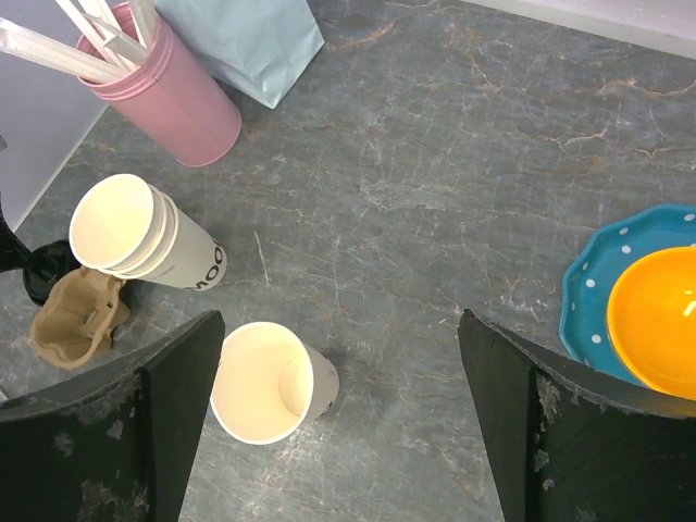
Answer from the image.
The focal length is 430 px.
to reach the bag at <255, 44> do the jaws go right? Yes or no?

No.

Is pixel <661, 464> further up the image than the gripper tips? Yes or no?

No.

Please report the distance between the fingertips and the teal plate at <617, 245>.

Approx. 328 millimeters.

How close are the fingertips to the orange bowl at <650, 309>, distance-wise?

Approx. 294 millimeters.

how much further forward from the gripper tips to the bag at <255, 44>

Approx. 402 millimeters.

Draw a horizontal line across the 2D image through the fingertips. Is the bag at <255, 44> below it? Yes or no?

No.

